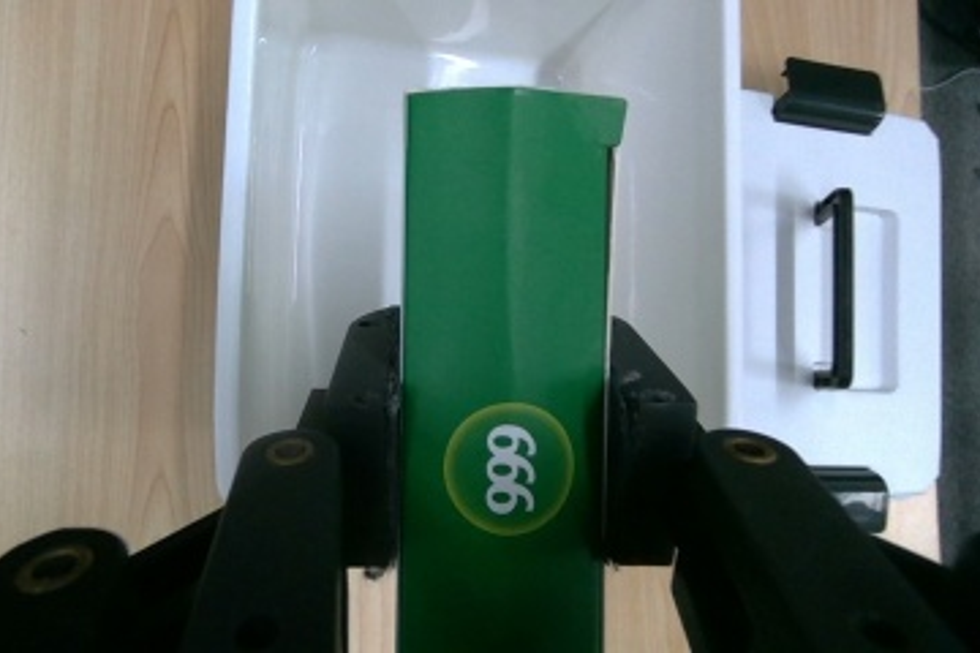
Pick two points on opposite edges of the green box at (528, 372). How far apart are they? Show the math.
Physical size ≈ 2.7 cm
Opposite edges: (405, 367), (603, 376)
Size in the image = √((603 - 405)² + (376 - 367)²) = 198 px
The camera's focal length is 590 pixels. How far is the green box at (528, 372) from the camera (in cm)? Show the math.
Depth = focal length × physical size / size in the image = 590 × 2.7 / 198 = 8.0 cm
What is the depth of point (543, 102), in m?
0.080
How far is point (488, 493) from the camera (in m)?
0.081
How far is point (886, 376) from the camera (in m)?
0.346
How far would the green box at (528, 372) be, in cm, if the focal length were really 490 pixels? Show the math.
Depth = focal length × physical size / size in the image = 490 × 2.7 / 198 = 6.7 cm
